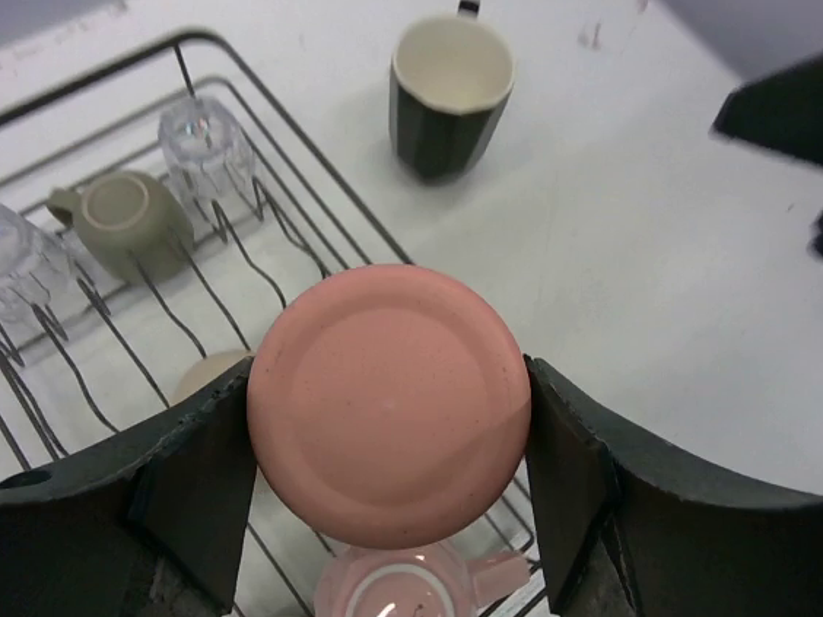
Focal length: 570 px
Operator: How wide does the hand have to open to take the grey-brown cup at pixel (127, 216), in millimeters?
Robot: about 76 millimeters
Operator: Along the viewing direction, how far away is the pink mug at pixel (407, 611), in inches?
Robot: about 9.5 inches
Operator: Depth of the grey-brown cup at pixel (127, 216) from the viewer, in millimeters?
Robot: about 345 millimeters
